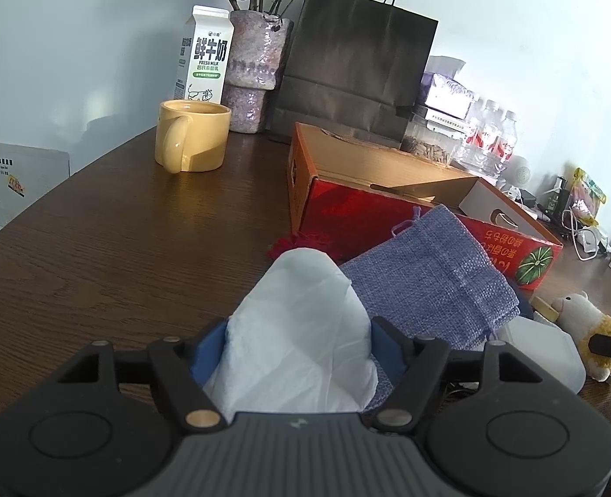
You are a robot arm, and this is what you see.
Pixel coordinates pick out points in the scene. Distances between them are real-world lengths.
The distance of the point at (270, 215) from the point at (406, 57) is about 0.432 m.
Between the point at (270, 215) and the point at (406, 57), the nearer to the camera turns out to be the point at (270, 215).
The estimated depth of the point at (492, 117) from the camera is 0.647 m.
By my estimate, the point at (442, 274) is 0.181 m from the camera.
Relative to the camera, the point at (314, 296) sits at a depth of 0.142 m.
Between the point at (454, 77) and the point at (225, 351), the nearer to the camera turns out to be the point at (225, 351).
